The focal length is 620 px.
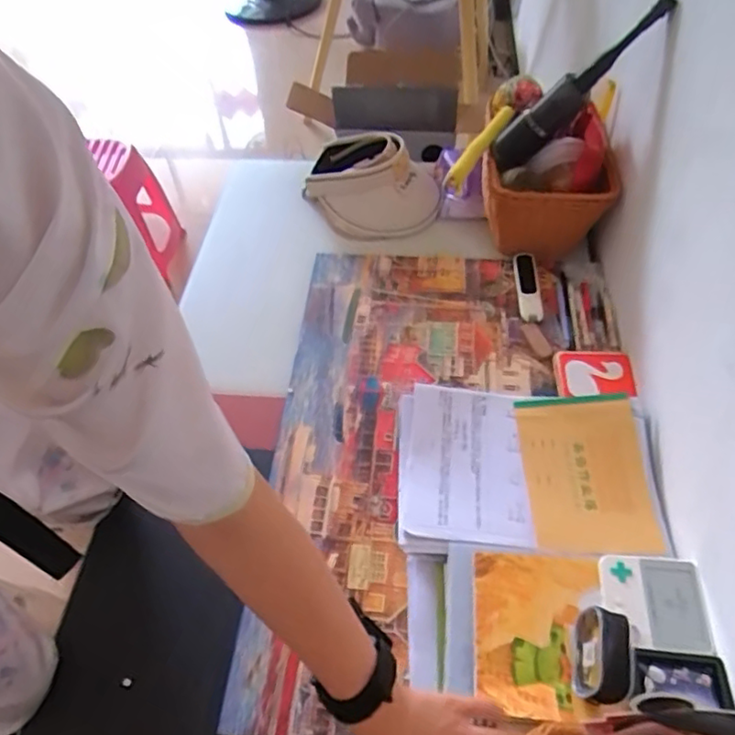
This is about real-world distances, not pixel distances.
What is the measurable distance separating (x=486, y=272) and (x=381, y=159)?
0.27 metres

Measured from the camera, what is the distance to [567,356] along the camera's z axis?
2.943 feet

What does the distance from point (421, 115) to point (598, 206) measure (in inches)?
19.66

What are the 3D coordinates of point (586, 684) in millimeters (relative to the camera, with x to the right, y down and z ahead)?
(212, 306, 594)

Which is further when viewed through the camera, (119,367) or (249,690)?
(249,690)

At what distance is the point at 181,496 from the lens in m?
0.33

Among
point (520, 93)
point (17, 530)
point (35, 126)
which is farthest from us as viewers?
point (520, 93)

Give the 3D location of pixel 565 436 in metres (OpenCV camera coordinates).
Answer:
(0.255, 0.089, 0.791)

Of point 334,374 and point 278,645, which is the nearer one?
point 278,645

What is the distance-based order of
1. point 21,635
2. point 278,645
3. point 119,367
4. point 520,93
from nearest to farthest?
point 119,367 → point 21,635 → point 278,645 → point 520,93

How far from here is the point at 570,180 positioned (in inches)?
38.31

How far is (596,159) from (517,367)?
36.1 centimetres

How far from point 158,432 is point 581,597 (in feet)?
1.73

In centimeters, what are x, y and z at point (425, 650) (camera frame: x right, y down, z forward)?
(6.6, 32.0, 69.6)

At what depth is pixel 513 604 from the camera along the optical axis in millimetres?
657

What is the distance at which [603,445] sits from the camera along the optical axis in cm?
78.0

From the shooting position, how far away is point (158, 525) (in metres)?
0.84

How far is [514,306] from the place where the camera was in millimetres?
1000

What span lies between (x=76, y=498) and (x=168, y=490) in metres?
0.43

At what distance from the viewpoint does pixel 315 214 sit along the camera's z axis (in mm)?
1132

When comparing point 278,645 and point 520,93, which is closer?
point 278,645

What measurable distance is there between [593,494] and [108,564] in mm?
644

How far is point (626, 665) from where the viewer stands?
22.66 inches
